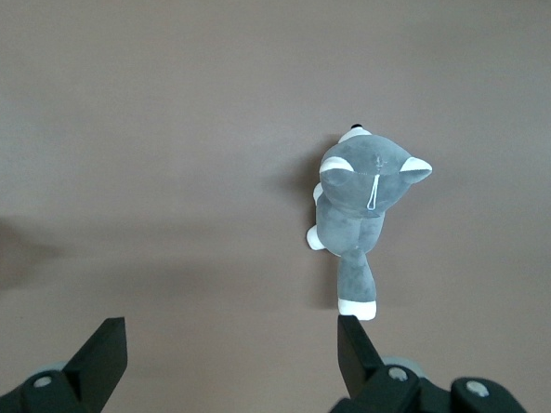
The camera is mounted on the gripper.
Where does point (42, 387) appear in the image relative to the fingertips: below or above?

In the image, point (42, 387) is below the fingertips.

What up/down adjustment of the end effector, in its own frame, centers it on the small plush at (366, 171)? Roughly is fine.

The small plush at (366, 171) is 51 mm up.

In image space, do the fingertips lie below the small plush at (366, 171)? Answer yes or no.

Yes.

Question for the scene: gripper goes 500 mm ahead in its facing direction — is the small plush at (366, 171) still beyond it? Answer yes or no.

No

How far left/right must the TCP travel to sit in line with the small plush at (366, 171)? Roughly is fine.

Close to 150 mm right.

